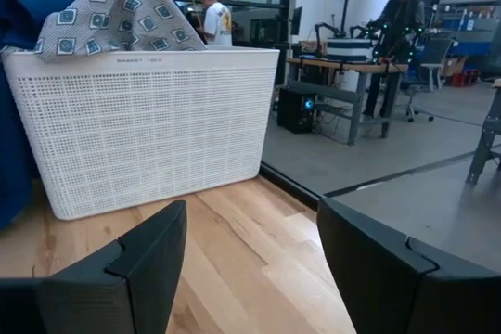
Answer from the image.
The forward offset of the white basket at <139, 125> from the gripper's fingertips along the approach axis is 0.290 m.
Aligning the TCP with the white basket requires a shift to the left.
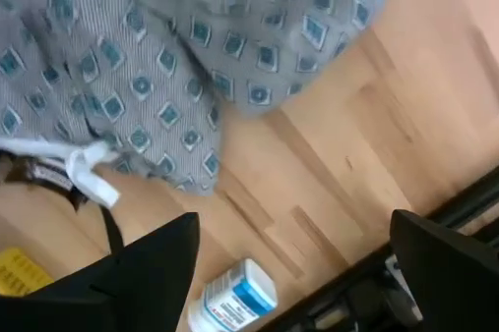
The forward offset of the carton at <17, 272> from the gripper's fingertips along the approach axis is 0.141 m.
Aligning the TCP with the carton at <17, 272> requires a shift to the left.
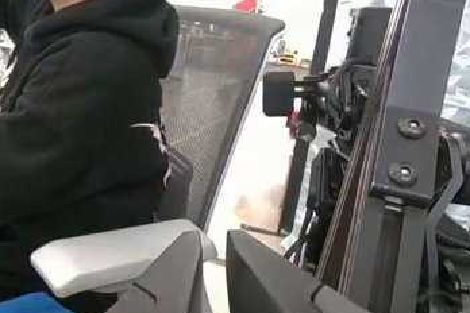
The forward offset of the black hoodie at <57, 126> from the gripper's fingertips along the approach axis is 0.325 m.
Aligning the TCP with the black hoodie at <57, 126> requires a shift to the left.
